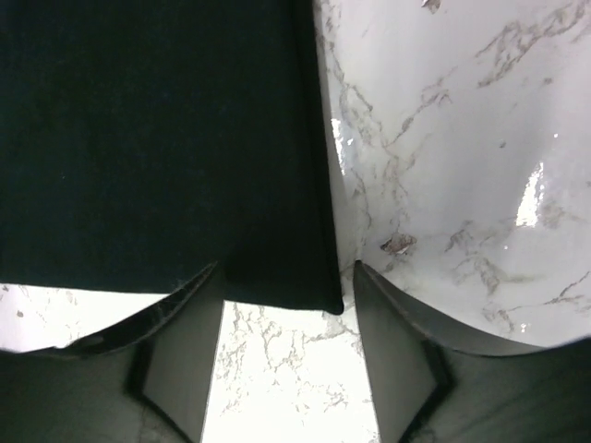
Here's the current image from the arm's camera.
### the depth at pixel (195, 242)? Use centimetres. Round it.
17 cm

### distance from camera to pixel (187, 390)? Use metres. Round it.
0.10 m

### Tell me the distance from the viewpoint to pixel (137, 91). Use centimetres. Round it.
16 cm

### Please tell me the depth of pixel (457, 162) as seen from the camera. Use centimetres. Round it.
12 cm

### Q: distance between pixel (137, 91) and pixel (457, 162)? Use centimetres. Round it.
14 cm

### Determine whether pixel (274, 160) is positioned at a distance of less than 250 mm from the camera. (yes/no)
yes

